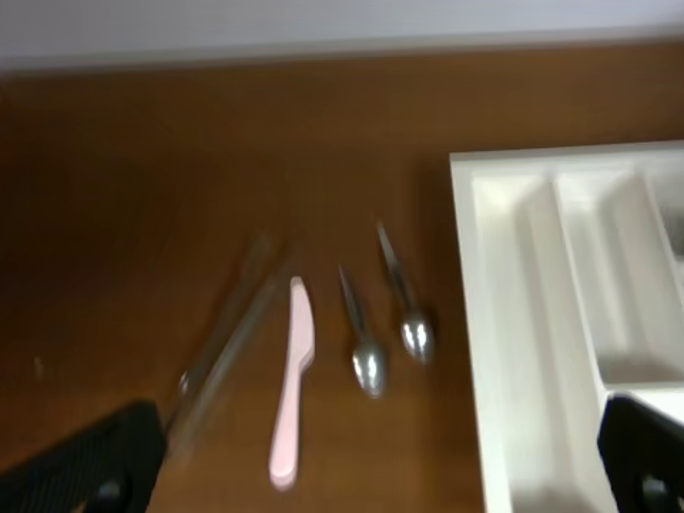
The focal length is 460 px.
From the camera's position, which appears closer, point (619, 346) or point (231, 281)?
point (619, 346)

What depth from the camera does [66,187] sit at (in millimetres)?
549

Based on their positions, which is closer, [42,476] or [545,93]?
[42,476]

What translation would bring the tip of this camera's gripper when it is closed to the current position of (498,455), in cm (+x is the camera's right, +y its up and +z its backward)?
(10.4, -10.9, -22.7)

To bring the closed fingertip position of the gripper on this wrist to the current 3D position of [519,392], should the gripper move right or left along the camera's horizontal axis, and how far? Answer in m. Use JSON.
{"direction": "right", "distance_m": 0.144}

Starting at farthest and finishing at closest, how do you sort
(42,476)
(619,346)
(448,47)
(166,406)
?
(448,47) > (166,406) > (619,346) > (42,476)

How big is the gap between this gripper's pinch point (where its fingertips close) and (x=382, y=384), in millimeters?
320

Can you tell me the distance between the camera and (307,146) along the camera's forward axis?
52.6 cm

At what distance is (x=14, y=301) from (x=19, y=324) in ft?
0.090

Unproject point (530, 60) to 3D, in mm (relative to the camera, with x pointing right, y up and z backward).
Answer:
(226, 235, -533)

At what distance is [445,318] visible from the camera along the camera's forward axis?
42.1cm

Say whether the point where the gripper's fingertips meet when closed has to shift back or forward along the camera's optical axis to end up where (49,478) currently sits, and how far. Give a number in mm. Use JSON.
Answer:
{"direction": "back", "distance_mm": 26}

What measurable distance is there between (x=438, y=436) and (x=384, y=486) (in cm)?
5.9

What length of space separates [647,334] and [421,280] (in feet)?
0.673

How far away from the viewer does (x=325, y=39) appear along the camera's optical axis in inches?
22.45

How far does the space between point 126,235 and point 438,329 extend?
1.117 ft

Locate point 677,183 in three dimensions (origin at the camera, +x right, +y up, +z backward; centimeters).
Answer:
(32.2, 7.1, -41.3)

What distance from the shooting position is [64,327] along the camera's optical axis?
475 millimetres

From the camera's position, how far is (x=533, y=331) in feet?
1.319

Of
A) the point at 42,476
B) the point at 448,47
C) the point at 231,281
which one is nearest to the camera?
the point at 42,476

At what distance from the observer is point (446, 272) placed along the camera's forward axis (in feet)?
1.438

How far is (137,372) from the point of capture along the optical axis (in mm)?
444

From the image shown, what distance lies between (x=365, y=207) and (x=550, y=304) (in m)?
0.205

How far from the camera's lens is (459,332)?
0.413 metres

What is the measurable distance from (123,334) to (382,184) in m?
0.296

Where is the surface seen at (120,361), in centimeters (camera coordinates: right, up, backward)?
(-20.6, -9.8, -45.1)

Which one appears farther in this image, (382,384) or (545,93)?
(545,93)
